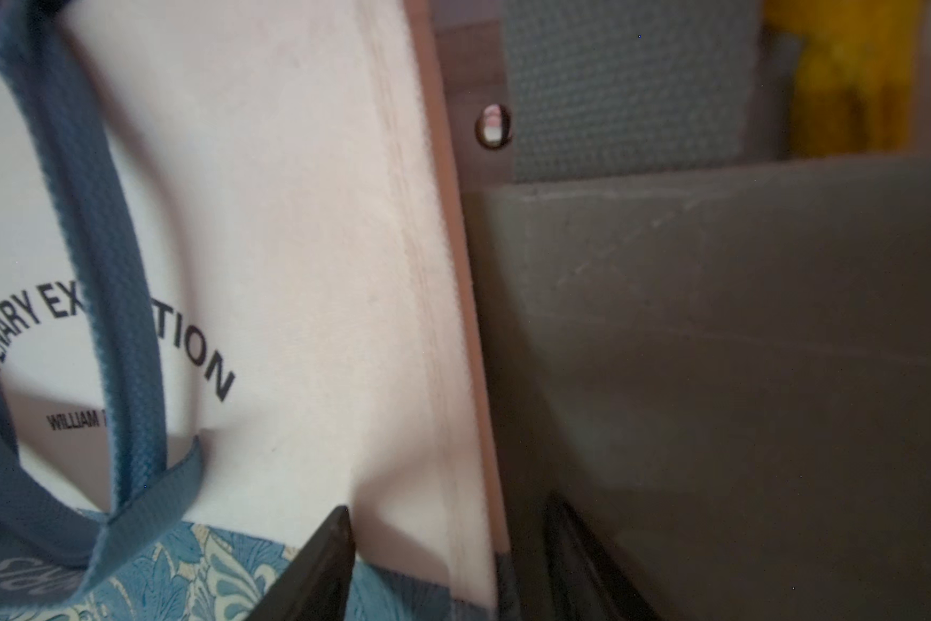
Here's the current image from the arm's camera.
Checking alignment with the bag at 37,551: does the arm go left or right?
left
Which vertical adjustment, up or down in the camera picture, aims the jaws straight at the bag at 37,551?
down
So how far away from us is the bag at 37,551 in this picture (centimeters)? Roughly is fine. Leave out the unit.
12
